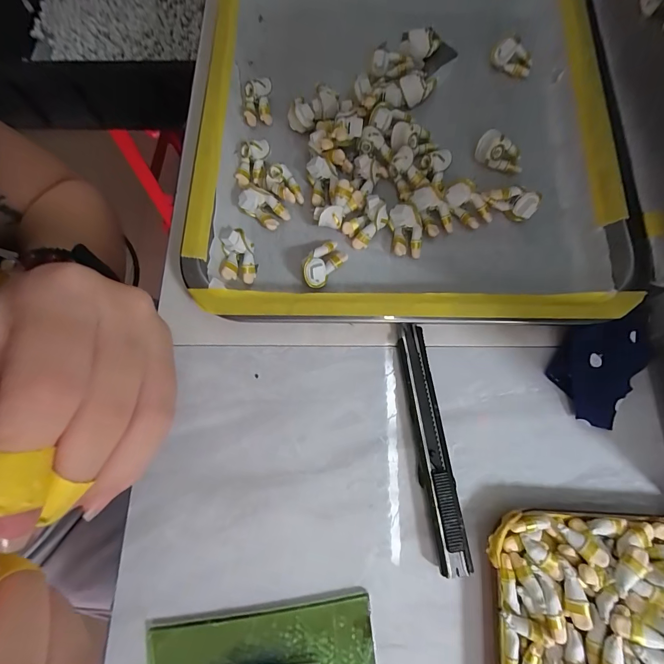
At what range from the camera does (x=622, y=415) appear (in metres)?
0.18

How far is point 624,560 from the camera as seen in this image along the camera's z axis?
15.0 cm

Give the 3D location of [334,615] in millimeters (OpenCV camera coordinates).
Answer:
(1, 134, 161)

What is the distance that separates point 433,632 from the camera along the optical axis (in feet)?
0.53

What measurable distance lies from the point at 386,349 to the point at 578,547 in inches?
5.03

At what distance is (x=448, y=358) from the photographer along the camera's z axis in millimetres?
199

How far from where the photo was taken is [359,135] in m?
0.22

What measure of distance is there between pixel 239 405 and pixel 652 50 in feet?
1.20

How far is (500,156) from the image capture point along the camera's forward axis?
0.719 feet

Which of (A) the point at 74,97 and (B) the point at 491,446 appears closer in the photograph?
(B) the point at 491,446

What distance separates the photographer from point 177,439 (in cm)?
18.8

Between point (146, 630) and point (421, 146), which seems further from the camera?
point (421, 146)

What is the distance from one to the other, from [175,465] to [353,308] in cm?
12.9

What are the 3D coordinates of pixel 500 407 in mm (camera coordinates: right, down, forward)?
(94, 42, 189)

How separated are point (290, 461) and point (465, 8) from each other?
1.157 ft

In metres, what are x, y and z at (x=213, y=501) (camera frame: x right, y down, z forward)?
(-0.063, 0.090, 0.181)

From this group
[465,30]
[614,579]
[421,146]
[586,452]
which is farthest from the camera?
[465,30]

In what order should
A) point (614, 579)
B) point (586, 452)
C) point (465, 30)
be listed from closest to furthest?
1. point (614, 579)
2. point (586, 452)
3. point (465, 30)

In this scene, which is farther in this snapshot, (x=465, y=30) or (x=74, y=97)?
(x=74, y=97)

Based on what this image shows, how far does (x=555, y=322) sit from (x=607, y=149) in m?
0.12

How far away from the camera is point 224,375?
0.650ft

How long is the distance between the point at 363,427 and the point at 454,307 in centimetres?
8.2

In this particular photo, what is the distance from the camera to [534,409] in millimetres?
188
